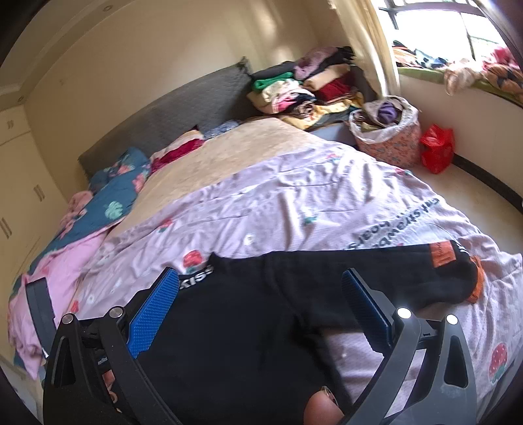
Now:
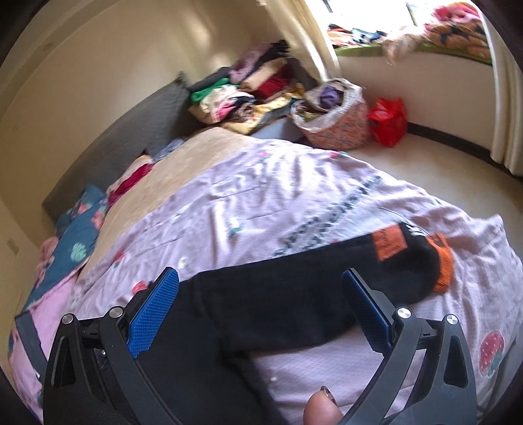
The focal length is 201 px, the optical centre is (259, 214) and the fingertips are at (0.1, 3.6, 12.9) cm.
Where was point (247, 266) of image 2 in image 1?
[323, 253]
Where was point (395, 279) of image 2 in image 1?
[445, 282]
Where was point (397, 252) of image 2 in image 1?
[449, 262]
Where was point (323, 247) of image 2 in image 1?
[391, 248]
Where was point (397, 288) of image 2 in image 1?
[446, 290]
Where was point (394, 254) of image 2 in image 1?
[445, 263]
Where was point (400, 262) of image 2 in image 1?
[449, 270]
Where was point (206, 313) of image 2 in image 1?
[279, 290]
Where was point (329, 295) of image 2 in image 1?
[395, 287]
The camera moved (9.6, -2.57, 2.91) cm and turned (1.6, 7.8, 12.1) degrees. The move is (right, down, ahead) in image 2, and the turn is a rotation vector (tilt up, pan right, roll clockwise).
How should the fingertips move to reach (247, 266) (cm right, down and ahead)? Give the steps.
Match in image 1: (323, 253)
Lens distortion: too large to triangulate
Depth by eye: about 30.9 cm
Right of the camera: about -1.9 cm
Down from the camera: about 8.2 cm
From the fingertips = (right, down, depth) - fingertips = (-1.9, 8.2, 30.9) - (0.1, 3.6, 12.9) = (-2.0, 4.6, 18.0) cm
Would the fingertips close on that exact spot? no
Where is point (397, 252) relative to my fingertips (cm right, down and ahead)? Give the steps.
Match in image 1: (449, 262)
Lens distortion: too large to triangulate
Depth by eye: about 19.8 cm
Right of the camera: about 16.7 cm
Down from the camera: about 4.6 cm
From the fingertips = (right, down, depth) - fingertips = (16.7, 4.6, 19.8) - (0.1, 3.6, 12.9) = (16.6, 1.0, 6.9) cm
Would the fingertips close on that exact spot? no
